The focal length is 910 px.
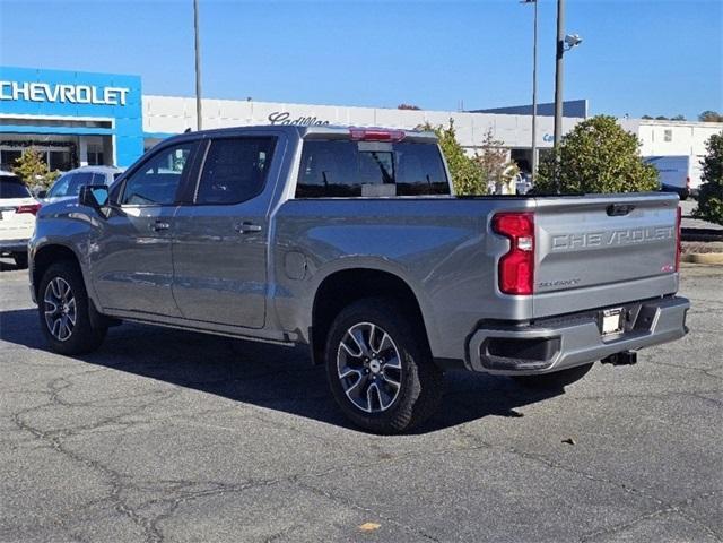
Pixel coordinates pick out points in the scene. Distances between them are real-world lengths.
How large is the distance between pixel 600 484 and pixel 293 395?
8.88 ft

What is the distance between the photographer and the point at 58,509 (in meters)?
4.55

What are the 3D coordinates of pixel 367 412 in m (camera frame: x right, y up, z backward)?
(0.04, -0.91, -5.85)

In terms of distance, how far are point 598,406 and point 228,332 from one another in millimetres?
2765

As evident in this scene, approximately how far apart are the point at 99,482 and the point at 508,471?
2257 millimetres

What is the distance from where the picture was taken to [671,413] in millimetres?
6289

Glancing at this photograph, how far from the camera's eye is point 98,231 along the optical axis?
7867 mm

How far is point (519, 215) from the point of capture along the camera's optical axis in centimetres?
507

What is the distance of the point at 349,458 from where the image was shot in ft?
17.5

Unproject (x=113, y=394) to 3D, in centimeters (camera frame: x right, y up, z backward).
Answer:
(-190, -94, -693)

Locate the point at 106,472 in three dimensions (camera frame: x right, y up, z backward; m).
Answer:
(-1.43, -1.13, -5.11)

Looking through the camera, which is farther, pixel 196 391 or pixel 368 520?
pixel 196 391

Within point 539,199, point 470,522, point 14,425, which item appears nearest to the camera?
point 470,522

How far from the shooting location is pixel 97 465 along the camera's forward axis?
5.22 meters

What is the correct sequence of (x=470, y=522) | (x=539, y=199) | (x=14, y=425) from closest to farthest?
(x=470, y=522) < (x=539, y=199) < (x=14, y=425)

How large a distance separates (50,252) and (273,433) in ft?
12.5

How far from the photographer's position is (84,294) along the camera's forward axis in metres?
8.17

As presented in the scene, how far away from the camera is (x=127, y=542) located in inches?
163

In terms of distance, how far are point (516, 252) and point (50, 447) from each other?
10.1 ft

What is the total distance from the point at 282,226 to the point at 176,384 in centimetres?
182

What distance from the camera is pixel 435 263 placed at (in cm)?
542

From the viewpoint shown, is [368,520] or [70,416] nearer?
[368,520]

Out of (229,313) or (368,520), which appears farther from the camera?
(229,313)
